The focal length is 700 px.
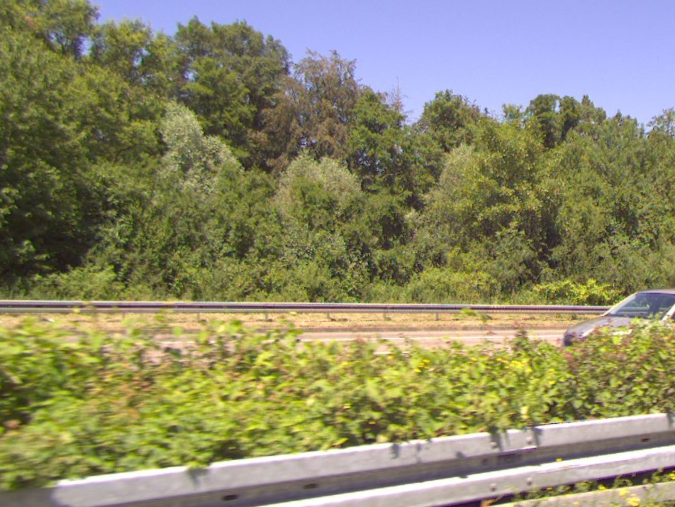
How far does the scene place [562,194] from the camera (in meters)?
32.6

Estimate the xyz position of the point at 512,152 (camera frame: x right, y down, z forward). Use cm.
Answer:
(793, -444, 3113)

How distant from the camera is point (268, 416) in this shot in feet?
10.3

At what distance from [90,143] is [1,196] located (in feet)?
28.5

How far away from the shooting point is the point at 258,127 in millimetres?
66379

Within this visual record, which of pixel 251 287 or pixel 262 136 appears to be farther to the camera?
pixel 262 136

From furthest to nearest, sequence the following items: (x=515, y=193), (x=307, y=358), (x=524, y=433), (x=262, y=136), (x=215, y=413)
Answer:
1. (x=262, y=136)
2. (x=515, y=193)
3. (x=307, y=358)
4. (x=524, y=433)
5. (x=215, y=413)

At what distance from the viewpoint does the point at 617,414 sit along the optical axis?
3.59 m

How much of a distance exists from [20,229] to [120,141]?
101 feet

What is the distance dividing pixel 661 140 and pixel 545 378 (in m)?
37.9

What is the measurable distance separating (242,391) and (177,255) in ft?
73.9

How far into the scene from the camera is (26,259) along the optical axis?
2324cm

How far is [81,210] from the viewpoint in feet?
83.4

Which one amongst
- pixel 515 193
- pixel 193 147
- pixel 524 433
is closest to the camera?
pixel 524 433

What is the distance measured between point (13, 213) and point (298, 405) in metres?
21.8

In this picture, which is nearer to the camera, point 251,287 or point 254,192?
point 251,287

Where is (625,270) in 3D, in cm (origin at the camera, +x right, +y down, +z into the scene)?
(1323, 73, 3058)

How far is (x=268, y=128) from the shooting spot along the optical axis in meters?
67.3

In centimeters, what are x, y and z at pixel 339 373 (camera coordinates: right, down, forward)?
(2, 58, 359)

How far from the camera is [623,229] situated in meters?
33.3

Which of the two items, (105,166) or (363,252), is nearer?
(105,166)

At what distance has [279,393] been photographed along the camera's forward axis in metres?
3.30

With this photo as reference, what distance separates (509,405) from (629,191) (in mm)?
32338
